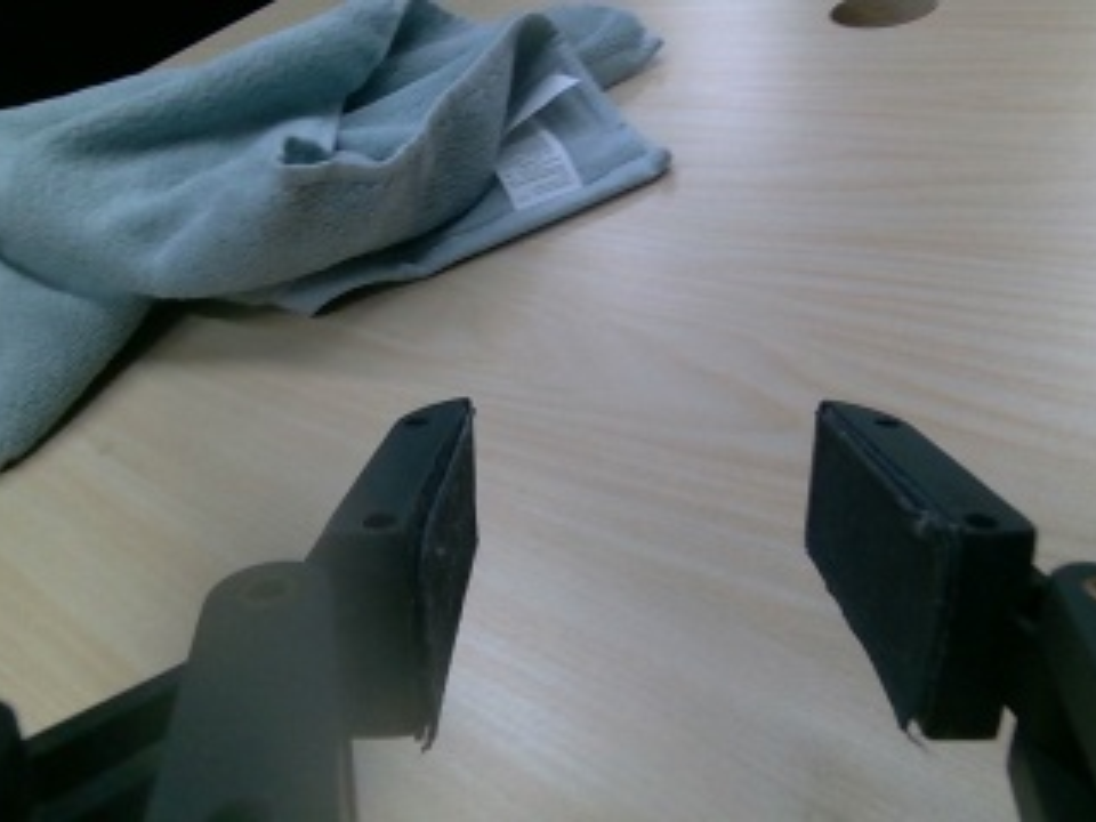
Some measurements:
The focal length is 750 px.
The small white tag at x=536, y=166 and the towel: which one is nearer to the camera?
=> It looks like the towel is nearer.
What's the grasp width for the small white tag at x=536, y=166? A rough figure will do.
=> I'd put it at 3 centimetres.
